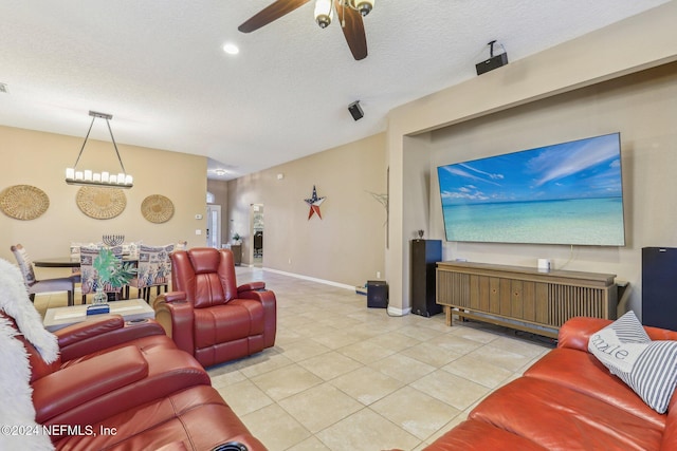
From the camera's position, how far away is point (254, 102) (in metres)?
4.29

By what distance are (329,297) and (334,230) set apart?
5.18 ft

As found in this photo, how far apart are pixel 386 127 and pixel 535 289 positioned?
339 centimetres

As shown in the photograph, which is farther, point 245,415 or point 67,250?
point 67,250

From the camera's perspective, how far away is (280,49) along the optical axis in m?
2.99

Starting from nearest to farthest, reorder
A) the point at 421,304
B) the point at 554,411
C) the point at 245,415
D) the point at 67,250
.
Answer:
the point at 554,411, the point at 245,415, the point at 421,304, the point at 67,250

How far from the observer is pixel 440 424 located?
1959 millimetres

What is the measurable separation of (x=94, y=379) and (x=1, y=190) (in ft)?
20.7

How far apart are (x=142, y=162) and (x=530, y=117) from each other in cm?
708

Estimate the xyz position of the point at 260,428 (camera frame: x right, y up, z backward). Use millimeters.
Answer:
(-485, -1266, -1913)

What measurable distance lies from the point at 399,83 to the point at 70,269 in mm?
6719

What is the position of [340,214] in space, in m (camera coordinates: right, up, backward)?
(0.03, 0.22, -6.44)

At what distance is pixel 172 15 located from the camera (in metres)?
2.53

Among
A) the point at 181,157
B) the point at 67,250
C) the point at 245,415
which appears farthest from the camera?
the point at 181,157

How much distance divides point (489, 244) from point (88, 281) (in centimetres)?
518

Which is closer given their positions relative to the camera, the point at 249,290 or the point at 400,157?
the point at 249,290

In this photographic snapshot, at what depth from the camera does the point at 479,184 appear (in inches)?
152

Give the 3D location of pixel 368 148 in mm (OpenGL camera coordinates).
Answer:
(574, 1471, -5844)

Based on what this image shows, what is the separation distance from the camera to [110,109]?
14.9 ft

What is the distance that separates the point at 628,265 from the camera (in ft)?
9.85

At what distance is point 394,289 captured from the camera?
4.50 m

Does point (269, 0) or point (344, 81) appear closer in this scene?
point (269, 0)

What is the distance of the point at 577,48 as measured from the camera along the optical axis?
9.29 feet
